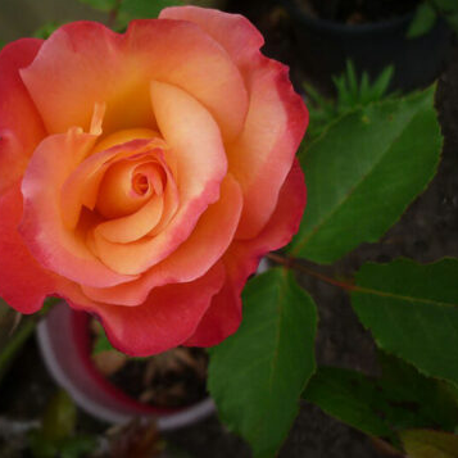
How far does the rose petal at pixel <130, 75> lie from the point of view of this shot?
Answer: roughly 24.8cm
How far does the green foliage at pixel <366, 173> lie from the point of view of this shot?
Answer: roughly 30.1cm
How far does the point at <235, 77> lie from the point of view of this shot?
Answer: roughly 23.8cm
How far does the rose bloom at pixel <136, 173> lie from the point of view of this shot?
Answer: roughly 24.3cm
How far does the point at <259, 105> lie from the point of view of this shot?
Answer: roughly 24.4cm
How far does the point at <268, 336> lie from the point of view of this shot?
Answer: roughly 30.6cm
